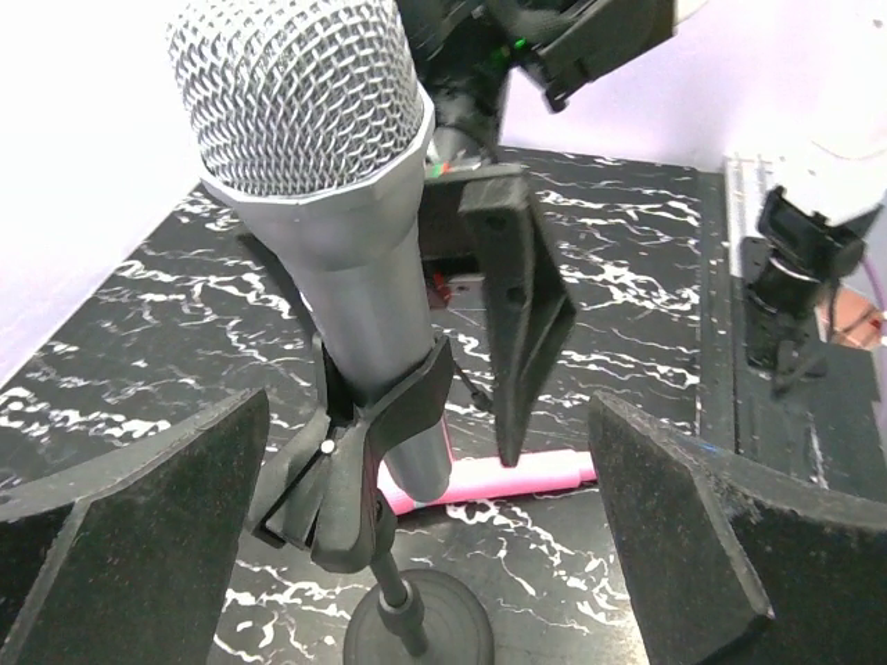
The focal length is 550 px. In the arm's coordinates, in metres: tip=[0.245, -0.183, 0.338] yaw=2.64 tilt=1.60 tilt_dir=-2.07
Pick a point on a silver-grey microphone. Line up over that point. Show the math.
Silver-grey microphone: pixel (309, 107)
Where the gripper would land: (459, 655)
Error right in the image ≈ -0.014 m
Error up in the image ≈ 0.003 m
Image right, in the arm's axes = (cos(yaw), sin(yaw)) = (cos(2.64), sin(2.64)) = (-0.877, 0.481)
Image up, in the arm's axes = (-sin(yaw), cos(yaw)) = (-0.481, -0.877)
Move = error right × image right + error up × image up = -0.014 × (-0.877, 0.481) + 0.003 × (-0.481, -0.877) = (0.011, -0.009) m
Target = tip + move = (0.245, -0.183) + (0.011, -0.009) = (0.256, -0.192) m
Length of the move = √(0.011² + (-0.009)²) = 0.014 m
Lined up to begin with (within 0.02 m)? 0.014 < 0.02, so yes
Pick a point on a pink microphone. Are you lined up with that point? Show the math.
Pink microphone: pixel (559, 470)
Where the gripper would land: (459, 655)
Error right in the image ≈ 0.087 m
Error up in the image ≈ 0.131 m
Image right, in the arm's axes = (cos(yaw), sin(yaw)) = (cos(2.64), sin(2.64)) = (-0.877, 0.481)
Image up, in the arm's axes = (-sin(yaw), cos(yaw)) = (-0.481, -0.877)
Move = error right × image right + error up × image up = 0.087 × (-0.877, 0.481) + 0.131 × (-0.481, -0.877) = (-0.139, -0.073) m
Target = tip + move = (0.245, -0.183) + (-0.139, -0.073) = (0.106, -0.256) m
Length of the move = √((-0.139)² + (-0.073)²) = 0.157 m
Lined up (within 0.02 m)? 0.157 ≥ 0.02, so no
